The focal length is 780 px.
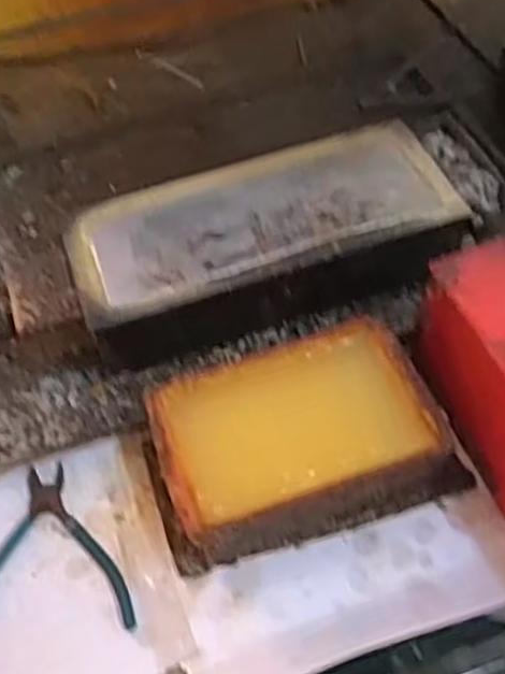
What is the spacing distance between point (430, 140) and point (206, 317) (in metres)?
0.27

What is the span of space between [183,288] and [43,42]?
56.0cm

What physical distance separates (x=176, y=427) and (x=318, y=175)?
279 millimetres

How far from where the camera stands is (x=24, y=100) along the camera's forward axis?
976 mm

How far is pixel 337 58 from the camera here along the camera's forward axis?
3.196 feet

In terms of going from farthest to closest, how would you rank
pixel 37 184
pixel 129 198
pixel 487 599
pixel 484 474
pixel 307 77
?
1. pixel 307 77
2. pixel 37 184
3. pixel 129 198
4. pixel 484 474
5. pixel 487 599

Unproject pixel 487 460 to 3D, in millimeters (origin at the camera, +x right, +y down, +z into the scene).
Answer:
(177, 93, 599)

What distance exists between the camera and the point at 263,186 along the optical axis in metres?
0.71

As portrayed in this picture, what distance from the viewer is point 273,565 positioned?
582mm

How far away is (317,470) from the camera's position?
566mm

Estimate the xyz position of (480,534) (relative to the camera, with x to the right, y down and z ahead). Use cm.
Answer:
(16.8, 14.5, 58.8)

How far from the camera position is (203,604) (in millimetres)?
574

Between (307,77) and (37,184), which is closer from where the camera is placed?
(37,184)

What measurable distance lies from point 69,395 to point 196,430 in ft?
0.50

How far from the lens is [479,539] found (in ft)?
1.91

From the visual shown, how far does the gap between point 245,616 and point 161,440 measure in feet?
0.45

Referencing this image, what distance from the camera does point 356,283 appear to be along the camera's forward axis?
2.340 feet

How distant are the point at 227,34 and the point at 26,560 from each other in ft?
2.45

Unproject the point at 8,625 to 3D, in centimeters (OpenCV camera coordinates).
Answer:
(-17.3, 20.3, 57.0)

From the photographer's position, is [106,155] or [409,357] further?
[106,155]

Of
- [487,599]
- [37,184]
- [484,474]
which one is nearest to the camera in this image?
[487,599]

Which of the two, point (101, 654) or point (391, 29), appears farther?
point (391, 29)

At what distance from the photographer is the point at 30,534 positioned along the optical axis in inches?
24.20
